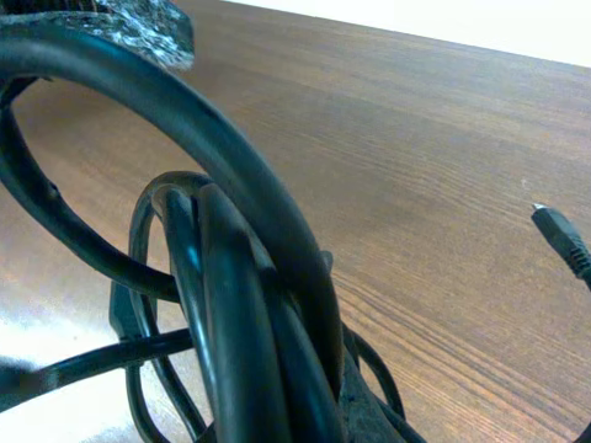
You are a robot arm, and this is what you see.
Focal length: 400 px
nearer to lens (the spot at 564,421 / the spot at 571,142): The spot at 564,421.
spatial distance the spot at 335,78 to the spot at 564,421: 490 mm.
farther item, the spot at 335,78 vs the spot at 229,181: The spot at 335,78.
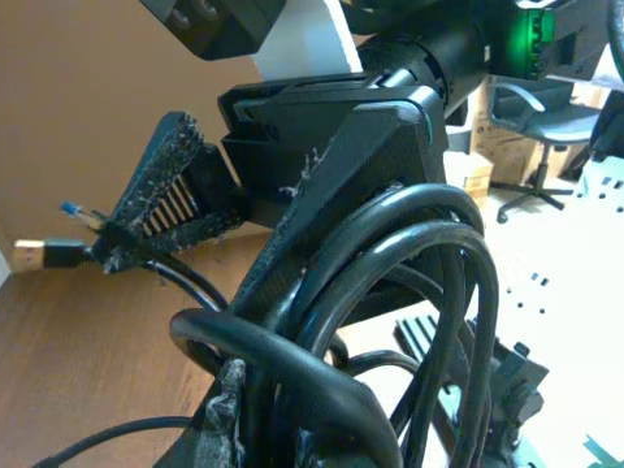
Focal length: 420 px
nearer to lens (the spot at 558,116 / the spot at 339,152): The spot at 339,152.
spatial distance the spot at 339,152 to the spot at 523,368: 383 mm.
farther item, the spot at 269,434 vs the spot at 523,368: The spot at 523,368.
